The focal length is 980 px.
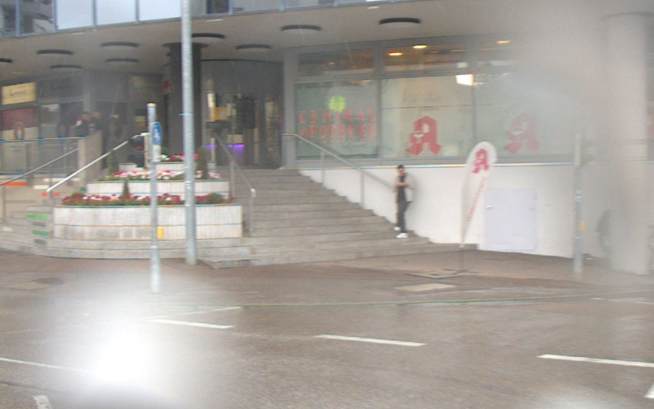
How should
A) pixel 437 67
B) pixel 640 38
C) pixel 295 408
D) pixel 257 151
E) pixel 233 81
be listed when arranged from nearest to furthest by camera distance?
pixel 295 408 → pixel 640 38 → pixel 437 67 → pixel 233 81 → pixel 257 151

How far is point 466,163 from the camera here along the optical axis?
24.6 metres

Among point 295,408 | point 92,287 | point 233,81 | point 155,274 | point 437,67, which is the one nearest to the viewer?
point 295,408

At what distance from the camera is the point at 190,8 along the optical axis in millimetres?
20925

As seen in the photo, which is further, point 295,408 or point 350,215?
point 350,215

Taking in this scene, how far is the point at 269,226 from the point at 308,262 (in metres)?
1.86

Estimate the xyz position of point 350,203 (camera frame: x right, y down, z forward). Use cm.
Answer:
(60, -2, 2528)

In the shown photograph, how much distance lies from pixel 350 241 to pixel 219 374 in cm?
1456

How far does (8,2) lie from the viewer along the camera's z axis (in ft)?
65.3

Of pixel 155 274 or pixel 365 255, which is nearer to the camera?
pixel 155 274

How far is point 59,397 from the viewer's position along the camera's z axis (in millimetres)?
8276

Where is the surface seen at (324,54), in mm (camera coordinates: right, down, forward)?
(-64, -3780, 25925)

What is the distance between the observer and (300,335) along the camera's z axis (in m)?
12.2

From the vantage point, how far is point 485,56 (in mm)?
24374

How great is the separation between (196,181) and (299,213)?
12.9 ft

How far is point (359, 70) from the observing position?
2787 centimetres

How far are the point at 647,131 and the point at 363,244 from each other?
7.00 meters

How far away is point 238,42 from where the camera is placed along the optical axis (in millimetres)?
24816

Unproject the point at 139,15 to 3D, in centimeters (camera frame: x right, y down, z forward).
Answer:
(-419, -401, 2199)

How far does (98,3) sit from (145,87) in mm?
9236

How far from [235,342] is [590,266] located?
521 inches

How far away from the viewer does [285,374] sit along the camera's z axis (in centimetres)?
932
